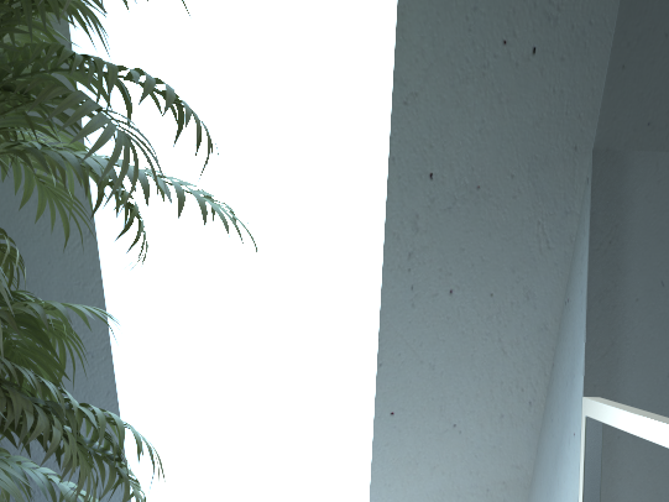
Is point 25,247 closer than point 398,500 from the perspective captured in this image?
Yes

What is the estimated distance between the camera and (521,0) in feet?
7.30

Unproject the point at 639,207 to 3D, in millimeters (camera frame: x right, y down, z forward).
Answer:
(548, -78, 1971)

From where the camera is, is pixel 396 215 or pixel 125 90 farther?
pixel 396 215

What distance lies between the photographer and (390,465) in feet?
9.60

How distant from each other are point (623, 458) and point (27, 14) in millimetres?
1270

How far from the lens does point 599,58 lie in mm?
2284

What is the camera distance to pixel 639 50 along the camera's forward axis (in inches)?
79.9

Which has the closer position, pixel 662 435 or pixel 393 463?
pixel 662 435

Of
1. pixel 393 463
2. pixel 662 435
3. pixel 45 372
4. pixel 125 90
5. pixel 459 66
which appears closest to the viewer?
pixel 662 435

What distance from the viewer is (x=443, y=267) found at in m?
2.58

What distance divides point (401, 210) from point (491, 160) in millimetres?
234

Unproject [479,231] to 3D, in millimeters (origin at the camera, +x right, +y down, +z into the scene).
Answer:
(332, -43, 2519)

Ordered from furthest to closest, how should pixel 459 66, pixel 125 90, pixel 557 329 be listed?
pixel 557 329 → pixel 459 66 → pixel 125 90

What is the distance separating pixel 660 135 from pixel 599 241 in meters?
0.45

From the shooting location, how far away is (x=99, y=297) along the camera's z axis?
265cm

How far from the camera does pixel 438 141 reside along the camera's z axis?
2398mm

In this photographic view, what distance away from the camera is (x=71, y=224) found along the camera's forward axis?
2.54 metres

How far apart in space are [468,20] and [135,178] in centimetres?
110

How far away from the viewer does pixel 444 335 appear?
2.68 metres

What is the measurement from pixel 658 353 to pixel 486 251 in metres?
0.78

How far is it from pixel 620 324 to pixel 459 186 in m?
0.55

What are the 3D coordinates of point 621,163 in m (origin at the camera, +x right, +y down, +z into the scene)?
(0.55, -0.17, 2.12)
